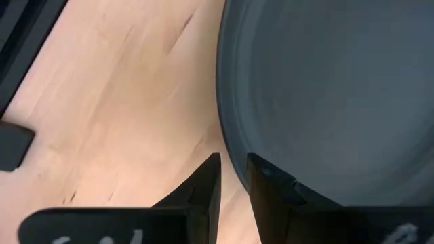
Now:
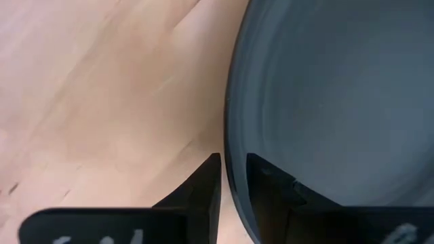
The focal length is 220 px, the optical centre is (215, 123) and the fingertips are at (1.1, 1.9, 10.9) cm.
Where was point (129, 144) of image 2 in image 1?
[152, 148]
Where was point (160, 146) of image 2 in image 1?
[177, 146]
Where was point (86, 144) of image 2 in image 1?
[119, 154]
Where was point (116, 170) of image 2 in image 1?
[145, 172]
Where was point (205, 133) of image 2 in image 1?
[212, 128]
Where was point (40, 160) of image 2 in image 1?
[88, 172]
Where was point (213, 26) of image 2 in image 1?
[201, 42]
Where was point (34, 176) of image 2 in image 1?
[85, 185]
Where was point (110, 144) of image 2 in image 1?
[138, 151]
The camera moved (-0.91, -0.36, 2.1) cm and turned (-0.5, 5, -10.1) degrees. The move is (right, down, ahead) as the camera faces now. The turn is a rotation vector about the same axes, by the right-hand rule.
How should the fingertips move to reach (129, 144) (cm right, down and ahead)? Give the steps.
In image 1: (152, 148)
Lens distortion: small, but the parallax is too slight for a reliable depth
Estimated depth ≈ 10.4 cm
Right of the camera = (x − centre x) × depth ÷ focal length = (129 − 215) × 10.4 ÷ 220 = -4.1 cm
Down from the camera = (y − centre y) × depth ÷ focal length = (144 − 123) × 10.4 ÷ 220 = 1.0 cm
From the fingertips = (right, down, depth) − fingertips = (-4.1, 1.0, 10.4) − (1.1, 1.9, 10.9) = (-5.2, -0.9, -0.5) cm
Between the fingers? no
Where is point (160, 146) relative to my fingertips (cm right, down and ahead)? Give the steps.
In image 1: (177, 146)
Lens distortion: small
Corrected for the turn = (177, 146) rotated by (0.5, -5, 10.1) degrees = (154, 136)
Shift in y = 136 − 146 = -10 px
Pixels from centre = 136 − 123 = 13 px
Depth = (focal length × move down − pixels from centre × move ahead) ÷ shift = (220 × (-0.36) − 13 × 2.1) ÷ (-10) = (-79.2 − 27.3) ÷ (-10) = -106.5 ÷ (-10) = 10.7 cm
Right of the camera = (x − centre x) × depth ÷ focal length = (160 − 215) × 10.7 ÷ 220 = -2.7 cm
Down from the camera = (y − centre y) × depth ÷ focal length = (146 − 123) × 10.7 ÷ 220 = 1.1 cm
From the fingertips = (right, down, depth) − fingertips = (-2.7, 1.1, 10.7) − (1.1, 1.9, 10.9) = (-3.8, -0.8, -0.2) cm
Between the fingers? maybe
